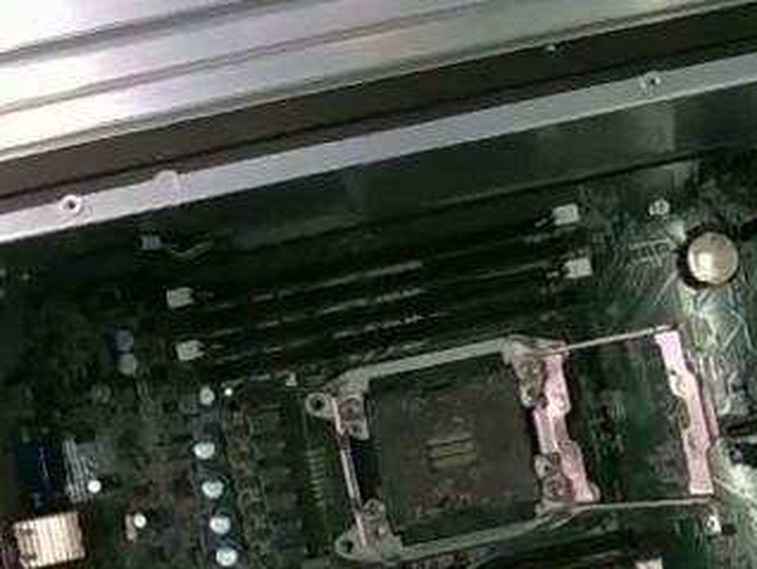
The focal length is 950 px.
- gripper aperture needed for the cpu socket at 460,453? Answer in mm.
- ~87 millimeters
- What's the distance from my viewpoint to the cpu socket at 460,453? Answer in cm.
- ~36.3 centimeters
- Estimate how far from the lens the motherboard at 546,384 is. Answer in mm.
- ~359 millimeters
